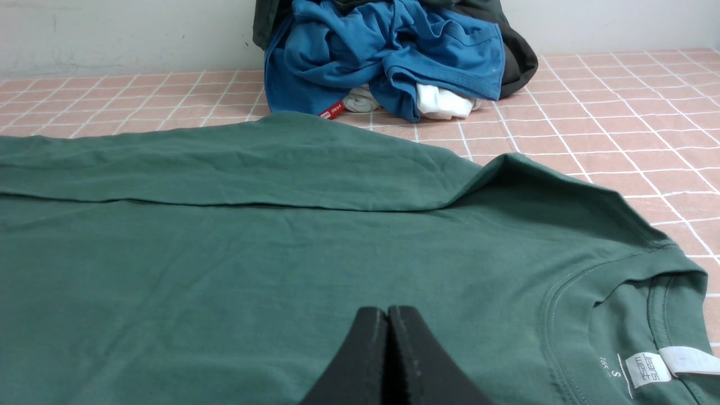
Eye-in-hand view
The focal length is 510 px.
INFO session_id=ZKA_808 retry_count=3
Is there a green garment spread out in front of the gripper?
Yes, there is.
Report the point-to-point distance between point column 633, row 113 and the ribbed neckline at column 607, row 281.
12.3 in.
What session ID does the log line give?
ZKA_808
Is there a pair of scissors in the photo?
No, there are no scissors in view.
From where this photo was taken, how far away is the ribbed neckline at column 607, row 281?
13.5 in.
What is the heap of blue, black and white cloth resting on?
The heap is resting on a pinkish surface with a grid of white lines.
